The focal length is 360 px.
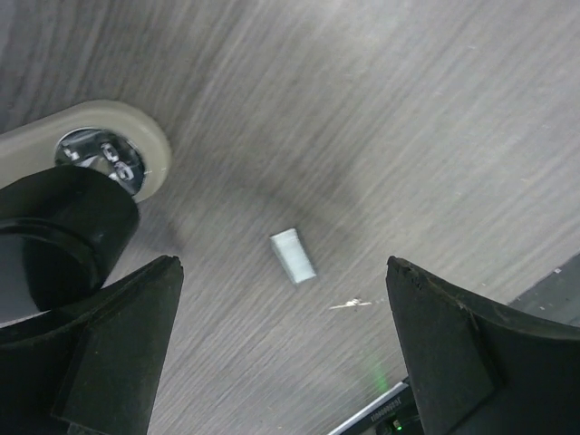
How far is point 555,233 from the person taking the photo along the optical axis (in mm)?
194

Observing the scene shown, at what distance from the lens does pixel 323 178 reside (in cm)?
14.7

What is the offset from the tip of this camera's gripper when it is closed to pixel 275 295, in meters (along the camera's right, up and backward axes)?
(-0.004, -0.021, -0.036)

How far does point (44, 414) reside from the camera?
67mm

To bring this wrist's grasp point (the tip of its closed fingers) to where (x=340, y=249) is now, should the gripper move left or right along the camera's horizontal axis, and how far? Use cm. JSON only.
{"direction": "right", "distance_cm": 2.7}

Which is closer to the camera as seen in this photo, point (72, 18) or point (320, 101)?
point (72, 18)

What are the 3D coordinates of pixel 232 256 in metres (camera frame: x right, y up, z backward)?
(-0.027, -0.017, -0.164)

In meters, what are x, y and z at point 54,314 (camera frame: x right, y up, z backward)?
(-0.057, -0.023, -0.084)

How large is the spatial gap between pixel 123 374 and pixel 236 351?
119mm

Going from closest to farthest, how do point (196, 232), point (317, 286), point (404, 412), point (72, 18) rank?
point (72, 18) → point (196, 232) → point (317, 286) → point (404, 412)

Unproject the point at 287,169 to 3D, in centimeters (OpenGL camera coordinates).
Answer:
(-0.1, 2.0, -14.2)

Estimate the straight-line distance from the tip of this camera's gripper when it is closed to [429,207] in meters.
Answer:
0.07

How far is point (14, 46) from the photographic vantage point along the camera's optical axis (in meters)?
0.10

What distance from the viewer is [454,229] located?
17.9 centimetres

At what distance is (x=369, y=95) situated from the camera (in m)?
0.13

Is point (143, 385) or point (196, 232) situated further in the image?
point (196, 232)

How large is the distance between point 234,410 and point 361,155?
0.20m

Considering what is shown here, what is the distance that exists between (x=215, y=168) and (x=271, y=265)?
0.192ft

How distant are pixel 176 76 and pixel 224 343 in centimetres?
14.6

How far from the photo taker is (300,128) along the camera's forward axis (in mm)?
132

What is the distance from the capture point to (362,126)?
0.446 ft

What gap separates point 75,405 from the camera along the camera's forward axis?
7.4 cm

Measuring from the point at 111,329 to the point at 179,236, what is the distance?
0.07 m

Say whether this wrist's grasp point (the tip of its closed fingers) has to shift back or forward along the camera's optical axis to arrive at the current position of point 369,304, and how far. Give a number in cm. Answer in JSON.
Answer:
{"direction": "forward", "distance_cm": 5.4}

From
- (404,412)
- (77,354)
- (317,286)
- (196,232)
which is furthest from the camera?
(404,412)

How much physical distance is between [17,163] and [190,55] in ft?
0.21
